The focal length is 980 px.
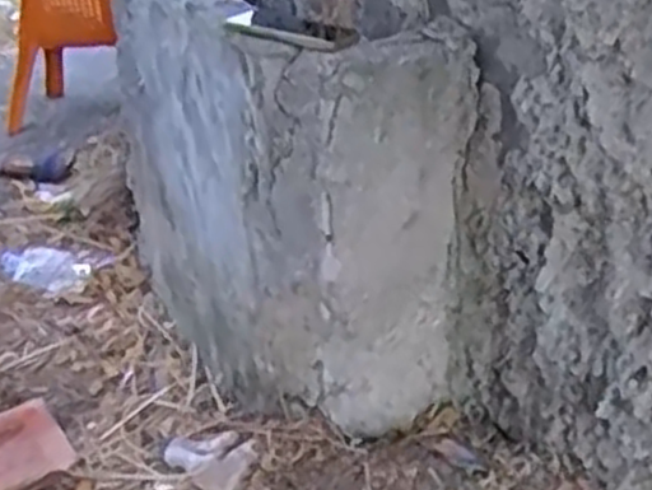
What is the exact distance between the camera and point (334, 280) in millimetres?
1267

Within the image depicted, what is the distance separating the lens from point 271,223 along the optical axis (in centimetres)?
126.1

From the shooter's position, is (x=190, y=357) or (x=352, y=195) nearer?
(x=352, y=195)

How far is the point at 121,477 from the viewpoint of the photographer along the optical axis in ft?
4.539

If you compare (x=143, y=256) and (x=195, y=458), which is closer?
(x=195, y=458)

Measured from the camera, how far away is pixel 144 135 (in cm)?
169.7

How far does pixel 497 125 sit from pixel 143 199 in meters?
0.778

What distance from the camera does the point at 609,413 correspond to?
45.72 inches

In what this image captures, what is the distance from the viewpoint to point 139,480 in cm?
136.5

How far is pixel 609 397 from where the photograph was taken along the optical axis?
3.776 ft

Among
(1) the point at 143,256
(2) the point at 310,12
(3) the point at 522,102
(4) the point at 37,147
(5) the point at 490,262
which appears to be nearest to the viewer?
(3) the point at 522,102

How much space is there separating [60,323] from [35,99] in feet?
2.714

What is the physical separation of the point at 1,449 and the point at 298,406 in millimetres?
460

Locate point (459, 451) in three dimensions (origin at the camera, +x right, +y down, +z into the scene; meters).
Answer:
(0.177, 0.274, 1.304)

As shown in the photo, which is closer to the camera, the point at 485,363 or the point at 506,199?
the point at 506,199

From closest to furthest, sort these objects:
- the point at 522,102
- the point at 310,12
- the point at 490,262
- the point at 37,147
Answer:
the point at 522,102 → the point at 490,262 → the point at 310,12 → the point at 37,147

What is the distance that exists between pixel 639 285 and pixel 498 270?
0.796 ft

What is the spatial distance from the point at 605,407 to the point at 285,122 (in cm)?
51.8

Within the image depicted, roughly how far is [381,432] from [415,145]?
43.9 cm

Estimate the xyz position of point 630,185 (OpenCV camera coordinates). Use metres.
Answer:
(0.325, -0.064, 1.030)

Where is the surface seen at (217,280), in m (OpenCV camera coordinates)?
(-0.163, 0.053, 1.474)

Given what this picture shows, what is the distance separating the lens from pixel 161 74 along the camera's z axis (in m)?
1.483

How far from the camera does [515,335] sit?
1288 mm
